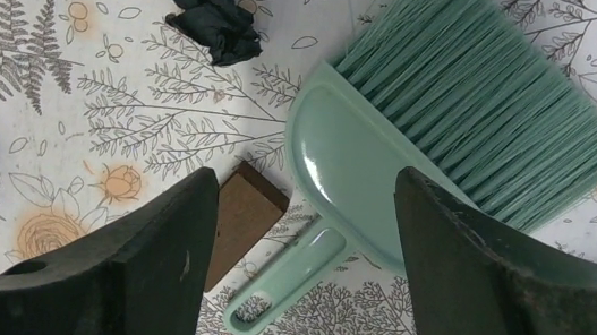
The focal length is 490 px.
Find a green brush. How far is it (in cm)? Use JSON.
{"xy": [442, 100], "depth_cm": 20.5}
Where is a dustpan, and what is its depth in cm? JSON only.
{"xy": [348, 148], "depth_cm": 21.8}
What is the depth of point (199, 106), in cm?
22.6
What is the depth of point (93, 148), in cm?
23.7
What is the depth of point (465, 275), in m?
0.08
